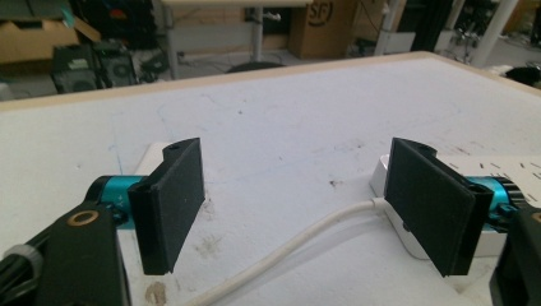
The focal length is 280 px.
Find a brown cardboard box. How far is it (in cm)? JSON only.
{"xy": [322, 22], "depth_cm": 256.0}
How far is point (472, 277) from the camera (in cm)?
19.2
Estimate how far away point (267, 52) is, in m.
2.70
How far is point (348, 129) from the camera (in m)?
0.34
